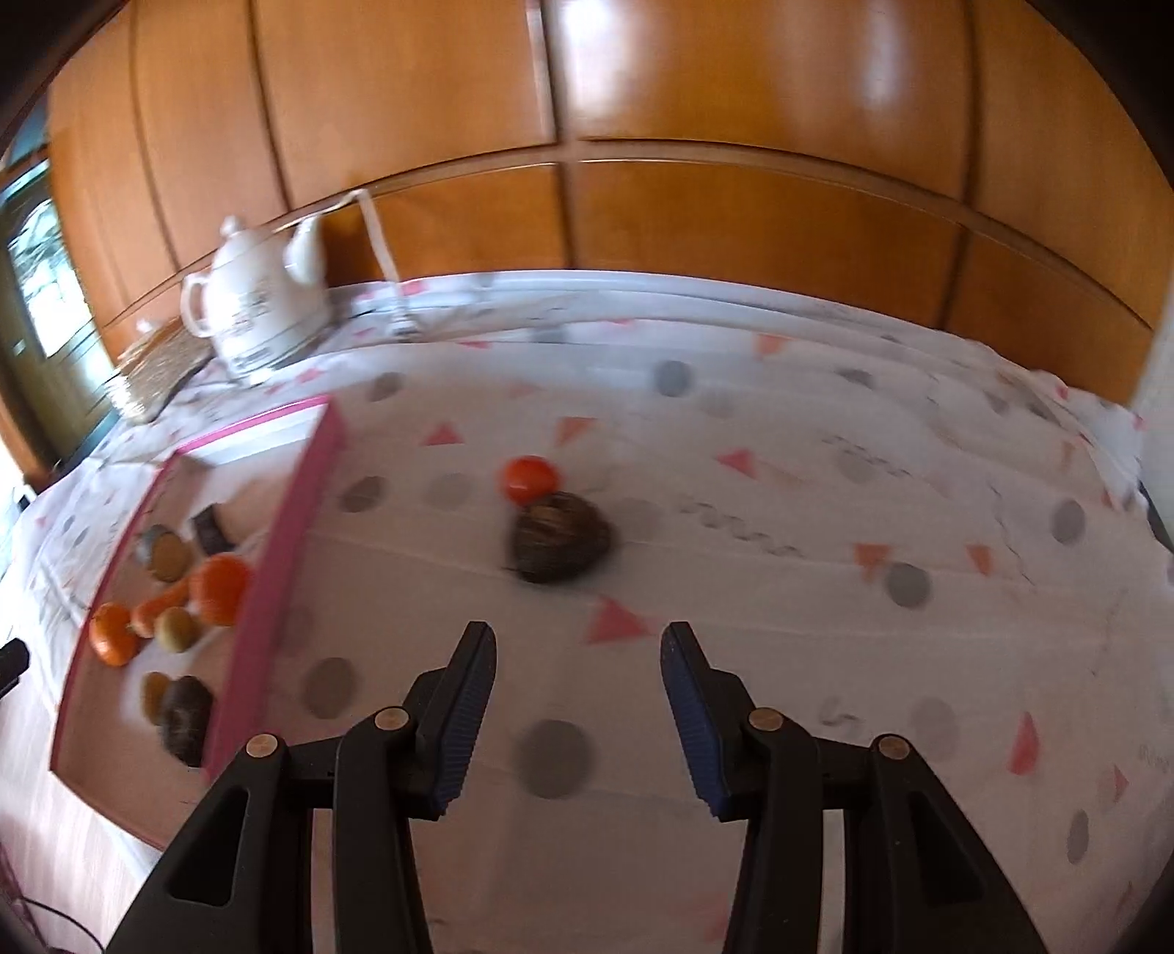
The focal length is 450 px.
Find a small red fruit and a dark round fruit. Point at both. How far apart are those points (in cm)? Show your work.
Small red fruit: at (529, 479), depth ≈ 22.1 cm
Dark round fruit: at (562, 538), depth ≈ 19.0 cm
Offset across the image ≈ 3.2 cm
Depth offset = 22.1 - 19.0 = 3.1 cm
Distance = sqrt(offset across the image^2 + depth offset^2) = sqrt(3.2^2 + 3.1^2) = 4.5 cm
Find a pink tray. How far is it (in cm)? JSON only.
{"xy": [283, 558], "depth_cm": 19.8}
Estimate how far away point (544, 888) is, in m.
0.113
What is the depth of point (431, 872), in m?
0.116
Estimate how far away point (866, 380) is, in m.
0.262
